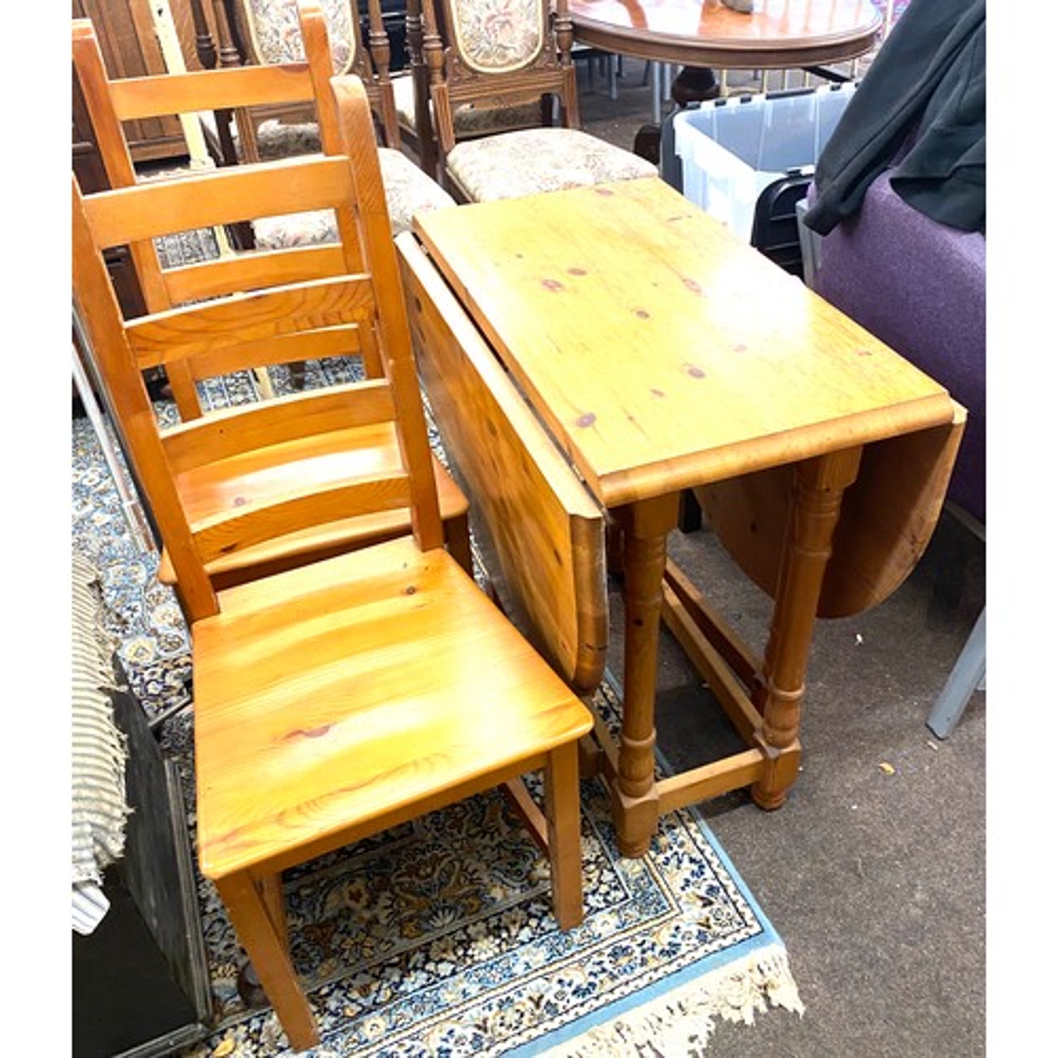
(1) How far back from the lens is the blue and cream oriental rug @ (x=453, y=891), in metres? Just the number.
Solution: 1.792
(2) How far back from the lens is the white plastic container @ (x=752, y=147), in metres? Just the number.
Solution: 2.657
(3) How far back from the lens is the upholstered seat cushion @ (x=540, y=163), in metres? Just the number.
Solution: 2.738
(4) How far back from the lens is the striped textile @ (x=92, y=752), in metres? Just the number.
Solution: 1.460
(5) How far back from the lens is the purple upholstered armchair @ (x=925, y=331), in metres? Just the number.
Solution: 1.899
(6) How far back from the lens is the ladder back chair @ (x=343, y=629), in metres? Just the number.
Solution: 1.625
